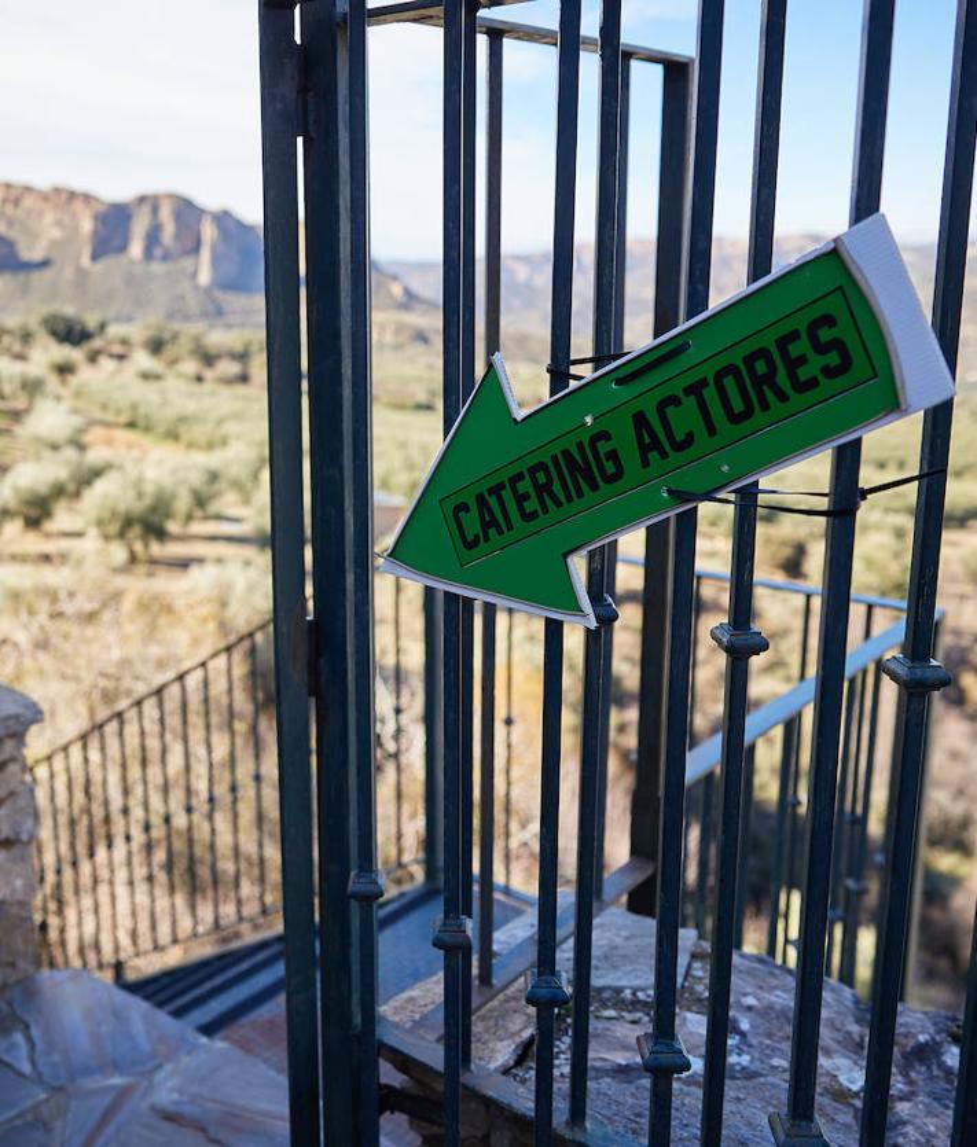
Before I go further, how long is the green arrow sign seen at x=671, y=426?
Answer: 49cm
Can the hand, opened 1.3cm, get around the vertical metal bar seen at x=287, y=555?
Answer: No
